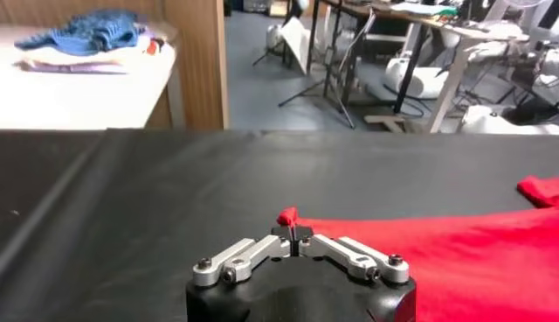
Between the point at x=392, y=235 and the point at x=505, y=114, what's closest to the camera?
The point at x=392, y=235
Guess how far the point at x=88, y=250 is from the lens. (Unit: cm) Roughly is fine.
About 26 centimeters
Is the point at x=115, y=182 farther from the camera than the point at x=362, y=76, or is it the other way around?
The point at x=362, y=76
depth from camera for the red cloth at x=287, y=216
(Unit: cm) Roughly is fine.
About 30 centimeters
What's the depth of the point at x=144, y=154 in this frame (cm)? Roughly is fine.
About 38 centimeters
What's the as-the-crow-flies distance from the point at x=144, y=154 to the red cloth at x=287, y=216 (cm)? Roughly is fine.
About 22 centimeters
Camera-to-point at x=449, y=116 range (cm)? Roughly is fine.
About 236 centimeters
